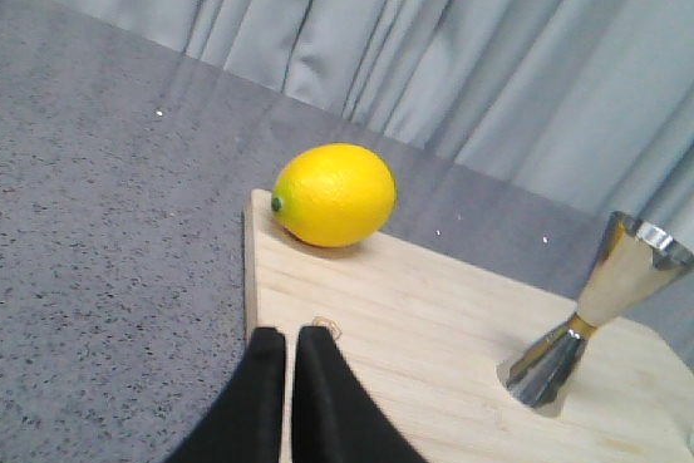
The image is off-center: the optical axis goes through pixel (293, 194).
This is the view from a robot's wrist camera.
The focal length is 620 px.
Question: Can you work out the 3D position of the jigger relative to the camera? Please use x right, y down, z forward and give the numbers in inches.
Answer: (6.7, 1.3, 12.1)

Question: What is the position of the lemon in inches, measured from the camera along the axes x right, y down, z forward?
Answer: (0.9, 0.1, 14.5)

